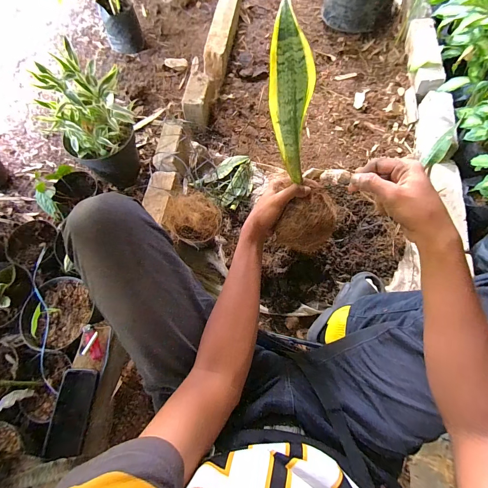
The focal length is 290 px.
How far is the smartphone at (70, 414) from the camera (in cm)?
60.8
